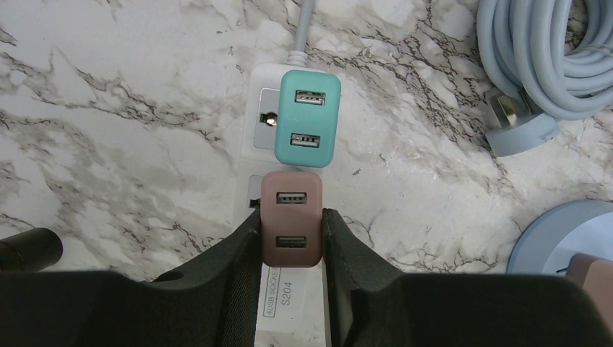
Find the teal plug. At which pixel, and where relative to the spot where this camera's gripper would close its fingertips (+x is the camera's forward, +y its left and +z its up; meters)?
(306, 118), offset (-0.018, -0.006, 0.043)

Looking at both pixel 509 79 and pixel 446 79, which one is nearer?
pixel 509 79

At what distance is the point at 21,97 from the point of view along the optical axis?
0.20m

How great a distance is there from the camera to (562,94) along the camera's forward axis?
16.1cm

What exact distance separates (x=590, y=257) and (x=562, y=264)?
0.01m

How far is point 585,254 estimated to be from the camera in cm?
18.9

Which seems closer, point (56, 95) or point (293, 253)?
point (293, 253)

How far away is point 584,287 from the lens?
179 millimetres

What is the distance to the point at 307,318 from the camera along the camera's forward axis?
0.22m

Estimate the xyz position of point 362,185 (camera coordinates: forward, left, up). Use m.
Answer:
(0.213, -0.036, -0.005)

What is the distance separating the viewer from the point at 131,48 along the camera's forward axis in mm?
199

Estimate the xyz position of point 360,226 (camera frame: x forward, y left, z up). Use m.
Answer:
(0.216, -0.035, -0.034)

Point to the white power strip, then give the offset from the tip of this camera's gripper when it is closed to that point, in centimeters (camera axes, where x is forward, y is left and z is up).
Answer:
(261,141), offset (5.8, 2.5, 4.2)

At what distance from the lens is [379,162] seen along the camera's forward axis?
211mm

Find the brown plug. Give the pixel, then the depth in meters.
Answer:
(291,212), 0.134 meters

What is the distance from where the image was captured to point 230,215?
213mm

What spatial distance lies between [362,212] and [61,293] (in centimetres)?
19.3

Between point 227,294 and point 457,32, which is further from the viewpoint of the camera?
point 457,32

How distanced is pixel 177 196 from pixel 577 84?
24.9cm

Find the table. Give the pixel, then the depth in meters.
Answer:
(109, 108), 0.203 meters

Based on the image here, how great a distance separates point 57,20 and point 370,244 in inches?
9.85
